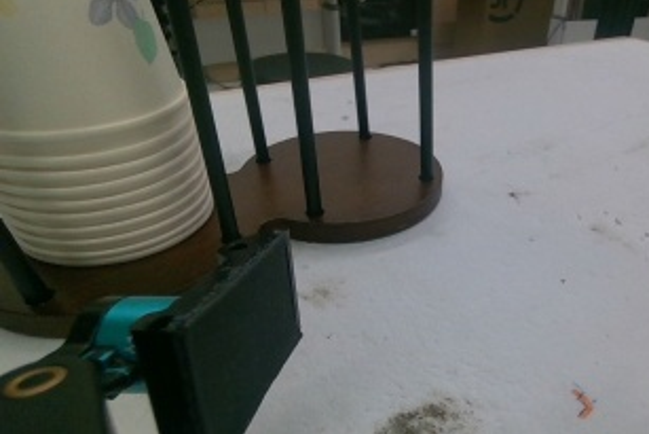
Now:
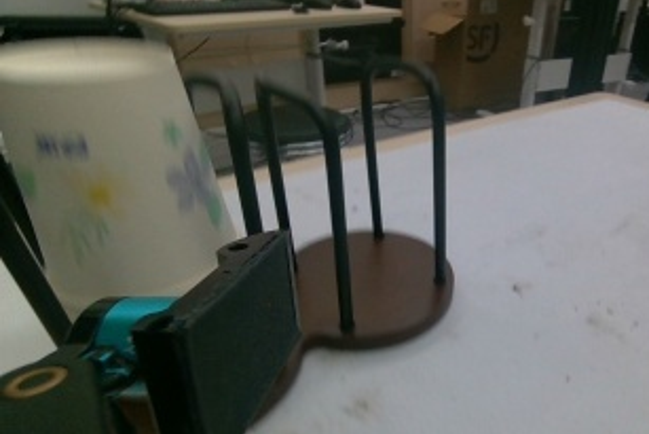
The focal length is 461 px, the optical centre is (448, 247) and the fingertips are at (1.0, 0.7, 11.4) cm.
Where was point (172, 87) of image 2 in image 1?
out of view
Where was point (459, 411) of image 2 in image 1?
[433, 304]
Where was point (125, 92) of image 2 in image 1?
out of view
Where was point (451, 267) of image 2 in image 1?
[440, 166]
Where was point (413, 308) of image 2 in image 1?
[393, 202]
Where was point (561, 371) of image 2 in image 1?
[555, 274]
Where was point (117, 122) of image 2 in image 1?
out of view
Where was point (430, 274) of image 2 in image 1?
[415, 170]
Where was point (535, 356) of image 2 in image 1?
[528, 258]
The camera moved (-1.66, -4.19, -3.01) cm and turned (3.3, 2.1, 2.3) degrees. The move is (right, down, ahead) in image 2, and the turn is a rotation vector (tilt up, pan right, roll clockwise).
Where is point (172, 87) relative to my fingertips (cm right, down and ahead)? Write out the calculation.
Same point in image 1: out of view, so can't triangulate
Estimated depth: about 16.0 cm
Right of the camera = (x - centre x) * depth / focal length = (172 - 448) * 16.0 / 461 = -9.6 cm
Down from the camera = (y - centre y) * depth / focal length = (87 - 247) * 16.0 / 461 = -5.6 cm
From the fingertips = (right, down, depth) - fingertips = (-9.6, -5.6, 16.0) - (1.0, 0.7, 11.4) = (-10.6, -6.3, 4.6) cm
Between the fingers? no
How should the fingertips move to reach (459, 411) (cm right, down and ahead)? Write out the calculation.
Same point in image 1: (433, 304)
Lens distortion: small
With the camera's turn undone = (433, 304) rotated by (-3.3, -2.1, -2.3) degrees = (419, 332)
Disparity in y = 332 - 411 = -79 px
Pixels from centre = 332 - 247 = 85 px
Depth = (focal length * move down - pixels from centre * move ahead) / disparity = (461 * (-4.19) - 85 * (-3.01)) / (-79) = (-1931.59 - (-255.85)) / (-79) = -1675.74 / (-79) = 21.2 cm
Right of the camera = (x - centre x) * depth / focal length = (459 - 448) * 21.2 / 461 = 0.5 cm
Down from the camera = (y - centre y) * depth / focal length = (411 - 247) * 21.2 / 461 = 7.5 cm
From the fingertips = (right, down, depth) - fingertips = (0.5, 7.5, 21.2) - (1.0, 0.7, 11.4) = (-0.5, 6.8, 9.8) cm
Between the fingers? no
